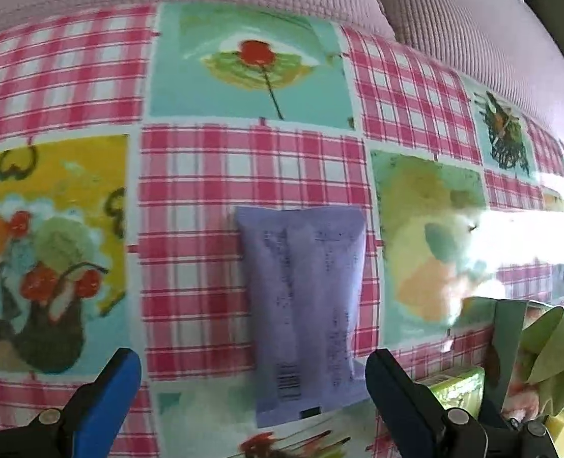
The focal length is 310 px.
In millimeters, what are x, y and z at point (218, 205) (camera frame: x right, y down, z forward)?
(-30, -11, 145)

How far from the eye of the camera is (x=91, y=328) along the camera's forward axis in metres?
0.12

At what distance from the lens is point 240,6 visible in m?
0.17

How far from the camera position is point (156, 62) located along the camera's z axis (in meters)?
0.14

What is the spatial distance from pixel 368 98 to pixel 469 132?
0.10 m

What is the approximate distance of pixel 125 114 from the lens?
0.14 meters

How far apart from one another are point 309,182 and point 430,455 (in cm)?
13.4

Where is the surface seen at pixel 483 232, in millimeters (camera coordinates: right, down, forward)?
(156, -2, 206)

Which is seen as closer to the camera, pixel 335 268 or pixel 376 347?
pixel 335 268

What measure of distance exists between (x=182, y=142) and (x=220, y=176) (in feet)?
0.09

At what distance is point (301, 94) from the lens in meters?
0.17

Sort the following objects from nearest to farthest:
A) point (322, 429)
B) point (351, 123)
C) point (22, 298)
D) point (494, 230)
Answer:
1. point (22, 298)
2. point (322, 429)
3. point (351, 123)
4. point (494, 230)

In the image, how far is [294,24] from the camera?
0.583ft

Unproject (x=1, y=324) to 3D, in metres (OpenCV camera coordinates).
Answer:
(-0.136, 0.042, 0.101)

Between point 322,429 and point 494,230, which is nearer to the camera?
point 322,429

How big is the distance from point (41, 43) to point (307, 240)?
19.8 centimetres

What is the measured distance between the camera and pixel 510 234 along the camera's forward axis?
0.22 m

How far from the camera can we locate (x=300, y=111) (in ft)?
0.55

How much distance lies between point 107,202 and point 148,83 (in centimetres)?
6.7

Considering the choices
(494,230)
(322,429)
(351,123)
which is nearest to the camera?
(322,429)

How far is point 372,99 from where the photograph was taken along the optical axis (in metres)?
0.19

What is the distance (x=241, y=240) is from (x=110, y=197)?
0.07 m

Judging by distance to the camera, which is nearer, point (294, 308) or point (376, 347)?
point (294, 308)
